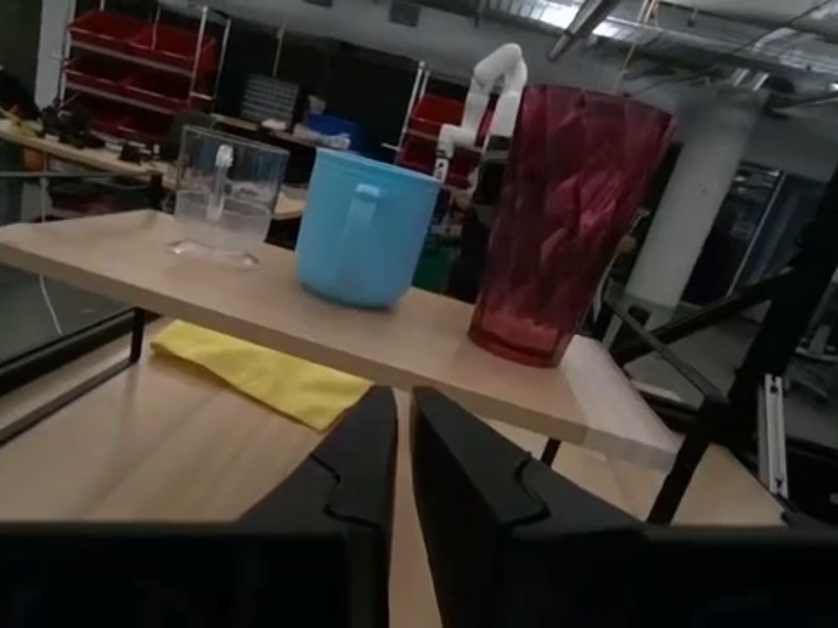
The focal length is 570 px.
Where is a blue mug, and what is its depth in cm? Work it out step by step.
Pixel: (369, 199)
Edge pixels: (342, 302), (380, 162)
Size in the image = √((380 − 342)² + (302 − 162)²) = 145 px
Actual size ≈ 9.1 cm
Distance from the camera = focal length × actual size / size in the image = 570 × 9.1 / 145 = 35.8 cm
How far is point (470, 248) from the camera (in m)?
0.600
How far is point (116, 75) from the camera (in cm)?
385.2
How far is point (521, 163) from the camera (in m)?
0.333
